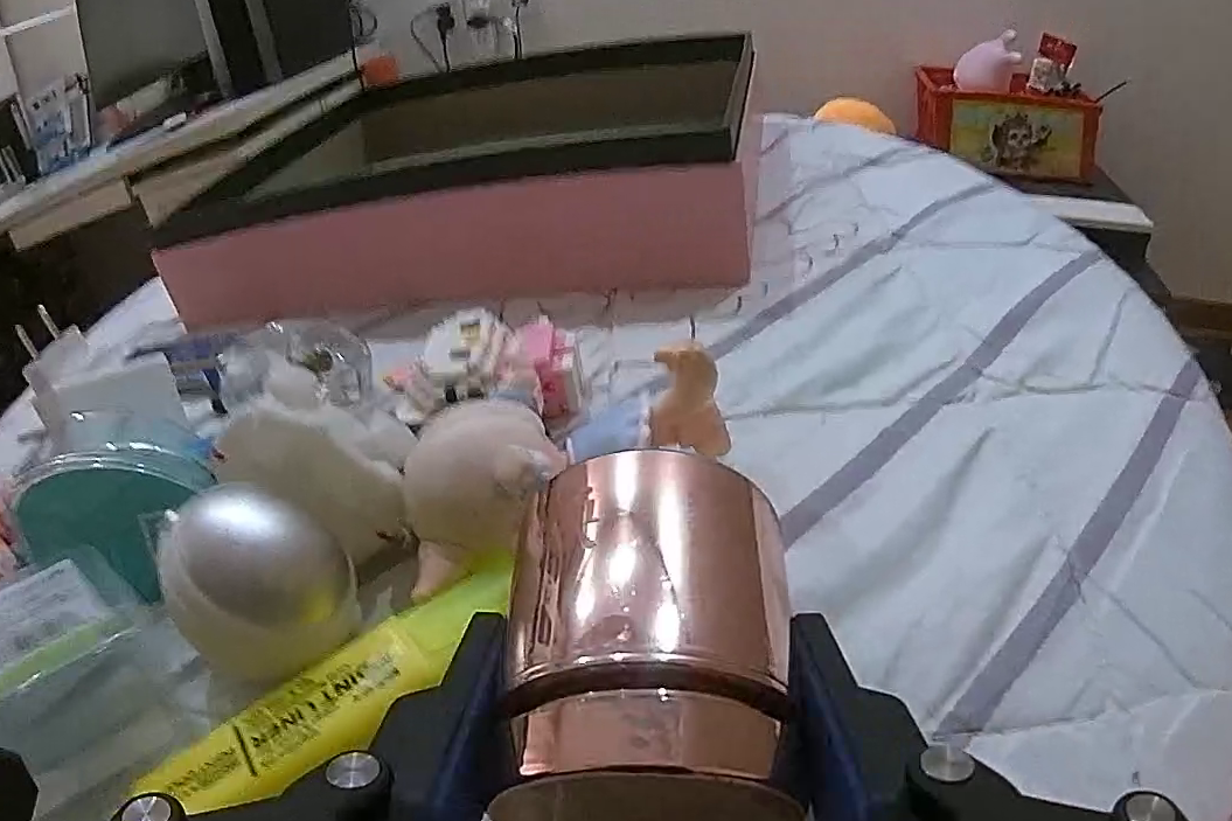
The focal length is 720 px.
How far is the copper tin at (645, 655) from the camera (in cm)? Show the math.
Actual size ≈ 3.6 cm
Edges: (507, 655), (787, 655)
Size in pixels = 787 − 507 = 280 px
Depth = focal length × actual size ÷ size in pixels = 720 × 3.6 ÷ 280 = 9.3 cm
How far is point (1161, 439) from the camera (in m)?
0.156
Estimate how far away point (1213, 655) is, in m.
0.108
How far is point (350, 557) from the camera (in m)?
0.154
